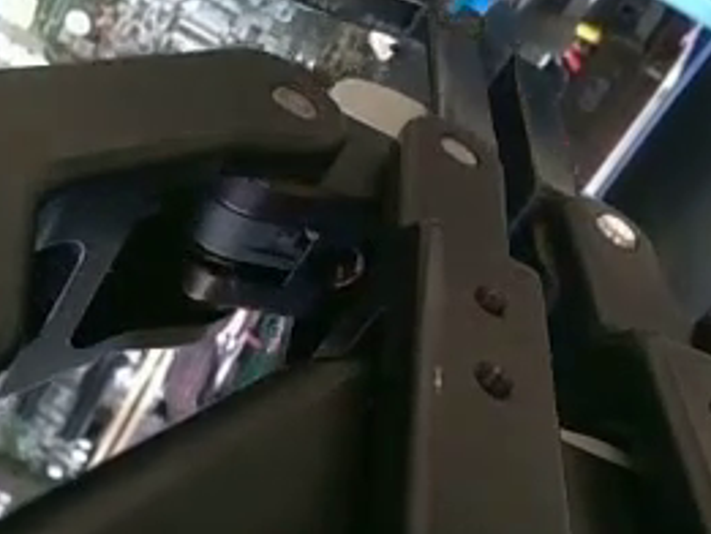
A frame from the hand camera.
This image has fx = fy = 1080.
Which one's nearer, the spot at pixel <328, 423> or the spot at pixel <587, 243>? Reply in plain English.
The nearer one is the spot at pixel <328, 423>.
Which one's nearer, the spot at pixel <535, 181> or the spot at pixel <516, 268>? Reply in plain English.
The nearer one is the spot at pixel <516, 268>.
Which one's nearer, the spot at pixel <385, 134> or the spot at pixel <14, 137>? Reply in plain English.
The nearer one is the spot at pixel <14, 137>.
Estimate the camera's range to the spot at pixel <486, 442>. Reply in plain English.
Looks like 7.9 centimeters.
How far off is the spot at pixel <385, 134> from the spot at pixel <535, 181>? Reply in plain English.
About 2.3 centimeters.
